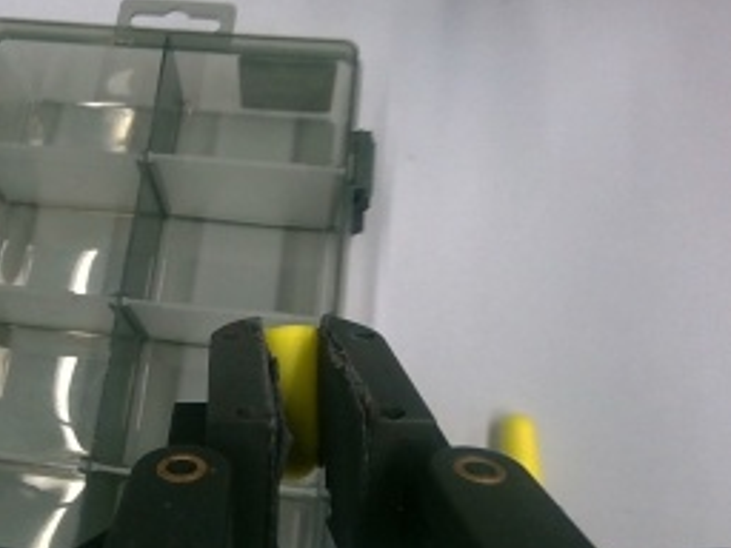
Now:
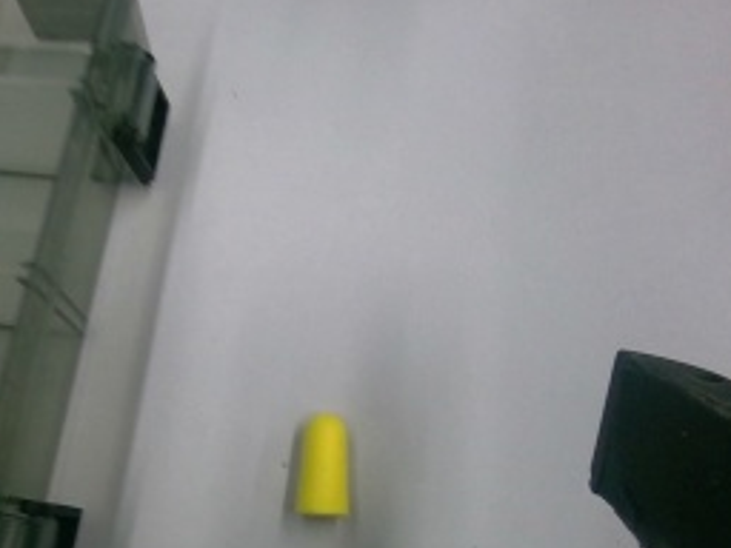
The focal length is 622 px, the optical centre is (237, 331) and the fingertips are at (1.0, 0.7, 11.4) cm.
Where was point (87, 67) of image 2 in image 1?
[343, 153]
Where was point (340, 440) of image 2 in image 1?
[533, 433]
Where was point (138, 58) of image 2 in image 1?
[371, 141]
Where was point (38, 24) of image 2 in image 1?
[249, 97]
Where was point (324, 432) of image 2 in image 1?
[521, 427]
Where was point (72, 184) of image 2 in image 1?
[342, 247]
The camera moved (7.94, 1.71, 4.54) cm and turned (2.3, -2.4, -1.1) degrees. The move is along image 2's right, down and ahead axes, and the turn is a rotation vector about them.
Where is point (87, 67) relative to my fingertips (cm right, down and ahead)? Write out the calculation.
In image 1: (343, 153)
Lens distortion: small
Corrected for the turn = (343, 153) rotated by (-2.3, 2.4, 1.1) degrees = (372, 181)
Parallax in x = 372 - 87 = 285 px
Pixels from centre = 372 - 237 = 135 px
Depth = (focal length * move right - pixels from centre * move ahead) / parallax = (622 * 7.94 - 135 * 4.54) / 285 = (4938.68 - 612.9) / 285 = 4325.78 / 285 = 15.2 cm
Right of the camera = (x - centre x) * depth / focal length = (87 - 237) * 15.2 / 622 = -3.7 cm
Down from the camera = (y - centre y) * depth / focal length = (67 - 331) * 15.2 / 622 = -6.5 cm
Offset = (right, down, depth) - fingertips = (-3.7, -6.5, 15.2) - (1.0, 0.7, 11.4) = (-4.7, -7.2, 3.8) cm
Between the fingers? no
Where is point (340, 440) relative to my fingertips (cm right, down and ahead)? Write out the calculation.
In image 1: (533, 433)
Lens distortion: small
Corrected for the turn = (533, 433) rotated by (-2.3, 2.4, 1.1) degrees = (566, 467)
Parallax in x = 566 - 340 = 226 px
Pixels from centre = 566 - 237 = 329 px
Depth = (focal length * move right - pixels from centre * move ahead) / parallax = (622 * 7.94 - 329 * 4.54) / 226 = (4938.68 - 1493.66) / 226 = 3445.02 / 226 = 15.2 cm
Right of the camera = (x - centre x) * depth / focal length = (340 - 237) * 15.2 / 622 = 2.5 cm
Down from the camera = (y - centre y) * depth / focal length = (440 - 331) * 15.2 / 622 = 2.7 cm
Offset = (right, down, depth) - fingertips = (2.5, 2.7, 15.2) - (1.0, 0.7, 11.4) = (1.5, 2.0, 3.8) cm
Between the fingers? no
